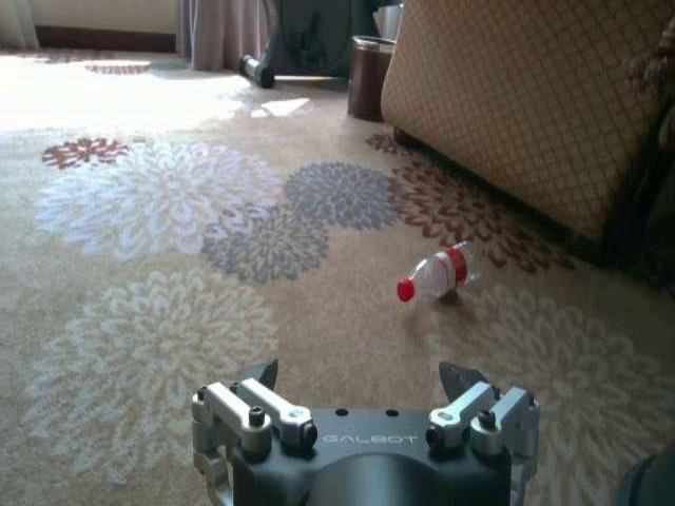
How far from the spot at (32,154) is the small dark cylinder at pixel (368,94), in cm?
118.4
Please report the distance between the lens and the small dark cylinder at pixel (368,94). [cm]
152.9
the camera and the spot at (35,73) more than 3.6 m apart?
Nope.
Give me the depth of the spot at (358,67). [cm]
151.5
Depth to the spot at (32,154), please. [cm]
95.0
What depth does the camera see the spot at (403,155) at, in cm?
127.7
